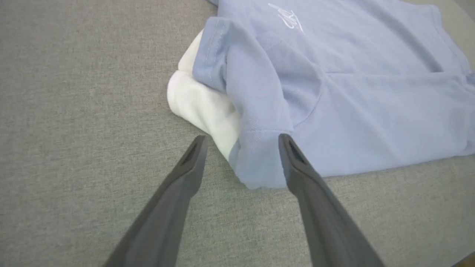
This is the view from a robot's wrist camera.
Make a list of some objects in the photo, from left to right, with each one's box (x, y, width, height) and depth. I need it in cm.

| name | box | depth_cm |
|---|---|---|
| white cloth | [167, 31, 73, 130] | 14.2 |
| light blue shirt | [193, 0, 282, 188] | 18.8 |

